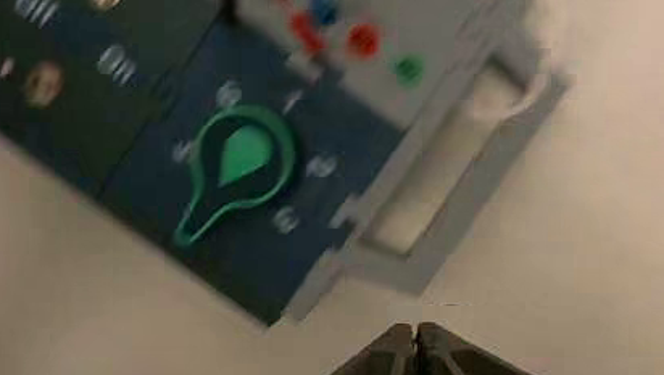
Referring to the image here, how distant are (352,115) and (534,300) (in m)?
0.160

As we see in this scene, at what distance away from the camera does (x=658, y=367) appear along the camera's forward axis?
369 millimetres

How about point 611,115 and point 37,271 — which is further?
point 37,271

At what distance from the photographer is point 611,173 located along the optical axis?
14.76 inches

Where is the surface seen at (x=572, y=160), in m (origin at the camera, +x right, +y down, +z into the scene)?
(0.136, -0.015, 0.378)

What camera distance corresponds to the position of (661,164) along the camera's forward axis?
371 mm

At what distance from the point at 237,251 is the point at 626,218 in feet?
0.710

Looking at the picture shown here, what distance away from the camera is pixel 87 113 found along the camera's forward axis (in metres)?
0.323

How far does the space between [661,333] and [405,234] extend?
0.511 feet

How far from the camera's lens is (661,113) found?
372 millimetres

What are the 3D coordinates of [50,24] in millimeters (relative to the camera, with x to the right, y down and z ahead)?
(-127, -74, 326)

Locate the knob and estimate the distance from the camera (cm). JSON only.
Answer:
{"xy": [234, 169], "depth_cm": 29.3}

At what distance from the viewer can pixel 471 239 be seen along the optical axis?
38.5cm

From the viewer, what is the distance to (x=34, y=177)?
41.8 centimetres

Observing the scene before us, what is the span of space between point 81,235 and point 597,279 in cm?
30.0

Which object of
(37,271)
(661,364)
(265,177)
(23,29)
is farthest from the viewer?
(37,271)

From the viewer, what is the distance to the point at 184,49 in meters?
0.318
